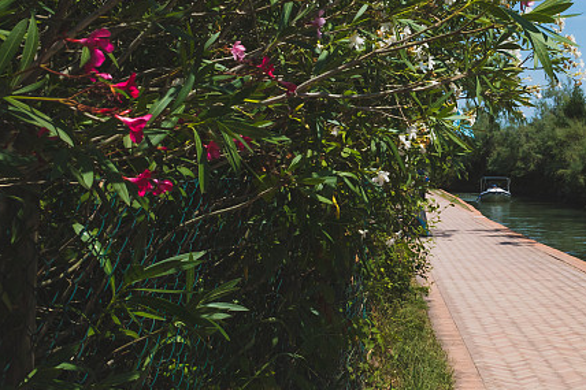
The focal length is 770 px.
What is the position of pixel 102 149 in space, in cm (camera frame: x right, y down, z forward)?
(-42, -10, 177)

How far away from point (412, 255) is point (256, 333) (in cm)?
590

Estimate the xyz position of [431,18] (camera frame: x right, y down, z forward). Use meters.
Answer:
(0.51, -0.64, 2.75)

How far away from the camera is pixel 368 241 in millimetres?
5094

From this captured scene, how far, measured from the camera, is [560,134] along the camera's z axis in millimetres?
54177

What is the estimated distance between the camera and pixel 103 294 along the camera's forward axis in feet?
8.03

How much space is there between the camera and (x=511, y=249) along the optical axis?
1838 centimetres

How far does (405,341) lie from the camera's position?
7.79 meters

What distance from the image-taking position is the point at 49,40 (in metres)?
1.84

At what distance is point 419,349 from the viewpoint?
7.49 meters

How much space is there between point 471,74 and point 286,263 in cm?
122

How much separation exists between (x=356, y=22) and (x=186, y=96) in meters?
1.08

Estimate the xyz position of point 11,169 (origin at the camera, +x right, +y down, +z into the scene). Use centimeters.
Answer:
(-51, -5, 146)

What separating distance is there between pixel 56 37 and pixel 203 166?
48 cm

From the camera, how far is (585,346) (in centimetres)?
857

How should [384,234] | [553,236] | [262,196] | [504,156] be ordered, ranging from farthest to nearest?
[504,156], [553,236], [384,234], [262,196]

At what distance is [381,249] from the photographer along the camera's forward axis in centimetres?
623

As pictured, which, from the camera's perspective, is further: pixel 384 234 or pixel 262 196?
pixel 384 234

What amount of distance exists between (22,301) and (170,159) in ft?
1.71

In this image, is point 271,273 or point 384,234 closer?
point 271,273

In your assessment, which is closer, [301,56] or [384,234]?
[301,56]

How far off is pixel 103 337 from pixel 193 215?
57 cm

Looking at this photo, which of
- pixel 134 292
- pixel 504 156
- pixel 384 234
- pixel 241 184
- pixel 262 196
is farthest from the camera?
pixel 504 156
